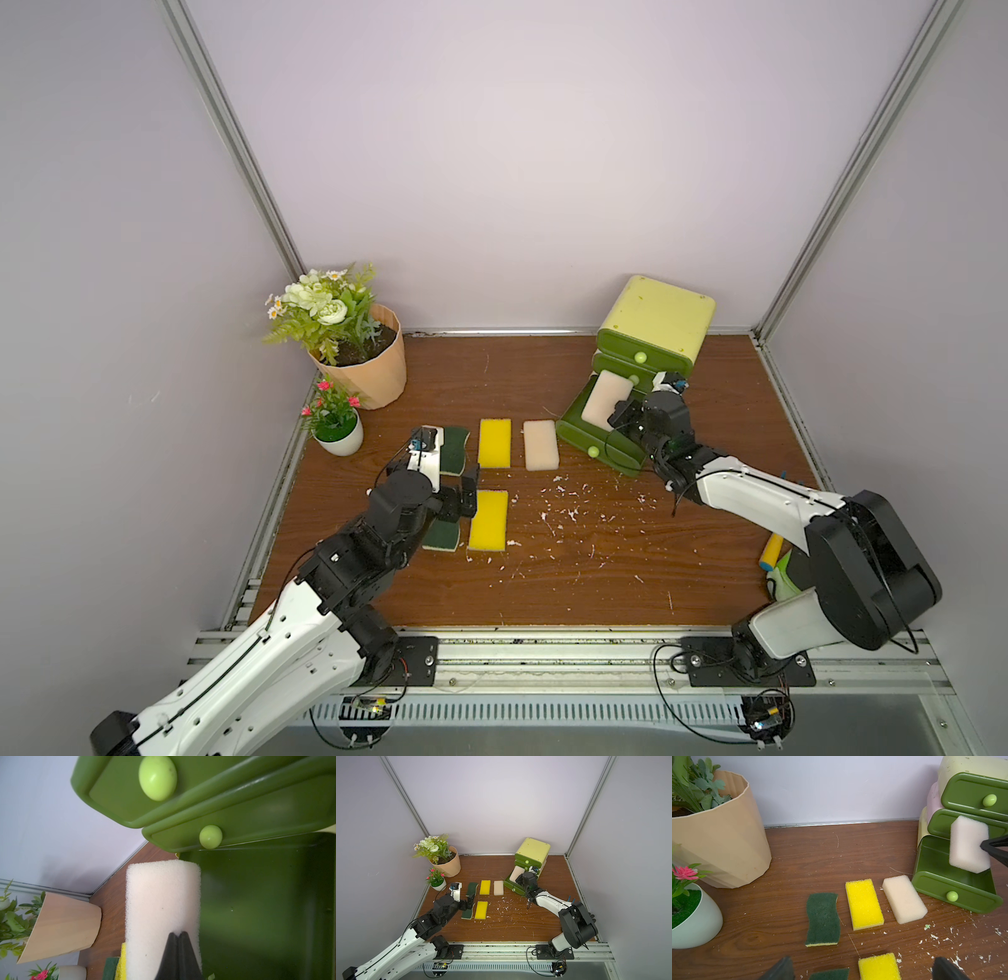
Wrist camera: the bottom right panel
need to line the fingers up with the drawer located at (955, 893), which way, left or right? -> right
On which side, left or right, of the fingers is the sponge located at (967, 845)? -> right
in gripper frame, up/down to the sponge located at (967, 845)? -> up 0.4 centimeters
